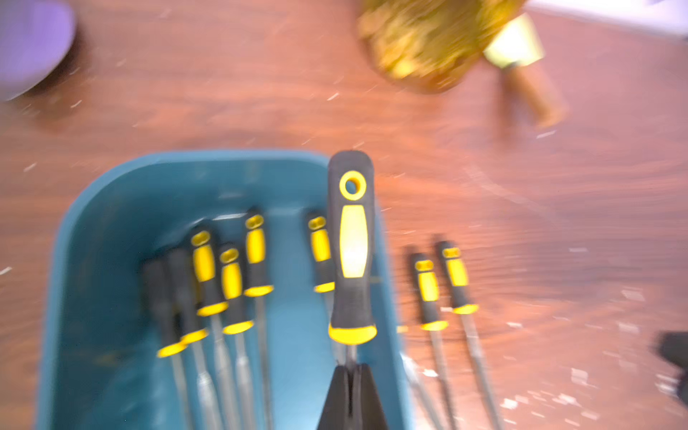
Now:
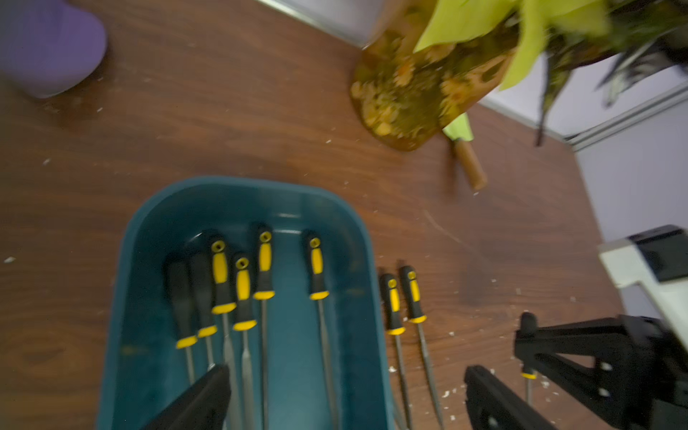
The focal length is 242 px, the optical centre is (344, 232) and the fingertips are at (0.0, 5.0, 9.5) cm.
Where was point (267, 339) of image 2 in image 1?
[268, 341]
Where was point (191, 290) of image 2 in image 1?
[171, 291]
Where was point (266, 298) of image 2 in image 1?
[261, 294]
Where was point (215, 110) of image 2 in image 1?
[195, 83]
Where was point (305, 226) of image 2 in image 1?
[305, 204]
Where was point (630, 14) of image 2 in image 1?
out of view
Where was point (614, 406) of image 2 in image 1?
out of view
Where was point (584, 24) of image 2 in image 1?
out of view
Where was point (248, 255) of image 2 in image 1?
[238, 246]
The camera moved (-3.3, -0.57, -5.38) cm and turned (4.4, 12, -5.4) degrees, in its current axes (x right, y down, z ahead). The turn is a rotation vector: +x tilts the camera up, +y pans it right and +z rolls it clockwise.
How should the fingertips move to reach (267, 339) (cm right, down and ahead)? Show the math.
Same point in image 1: (268, 341)
Lens distortion: small
Without the rotation = (268, 341) rotated by (-4.4, -12, 5.4) degrees = (190, 366)
Parallax in x = 190 - 267 = -77 px
Pixels from centre = 190 - 344 = -154 px
Depth = (focal length × move right - pixels from centre × move ahead) / parallax = (242 × (-3.3) - (-154) × (-5.38)) / (-77) = (-798.6 - 828.52) / (-77) = -1627.12 / (-77) = 21.1 cm
Right of the camera ≈ -6.7 cm
Down from the camera ≈ 8.7 cm
Offset = (right, down, depth) - fingertips = (-6.7, 8.7, 21.1) - (0.0, 5.0, 9.5) = (-6.7, 3.7, 11.6) cm
Between the fingers? no
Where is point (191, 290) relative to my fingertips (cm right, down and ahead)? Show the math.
Same point in image 1: (171, 291)
Lens distortion: small
Without the rotation = (171, 291) rotated by (-4.4, -12, 5.4) degrees = (66, 303)
Parallax in x = 66 - 191 = -125 px
Pixels from centre = 66 - 344 = -278 px
Depth = (focal length × move right - pixels from centre × move ahead) / parallax = (242 × (-3.3) - (-278) × (-5.38)) / (-125) = (-798.6 - 1495.64) / (-125) = -2294.24 / (-125) = 18.4 cm
Right of the camera ≈ -11.6 cm
Down from the camera ≈ 4.1 cm
Offset = (right, down, depth) - fingertips = (-11.6, 4.1, 18.4) - (0.0, 5.0, 9.5) = (-11.6, -0.9, 8.9) cm
Between the fingers? no
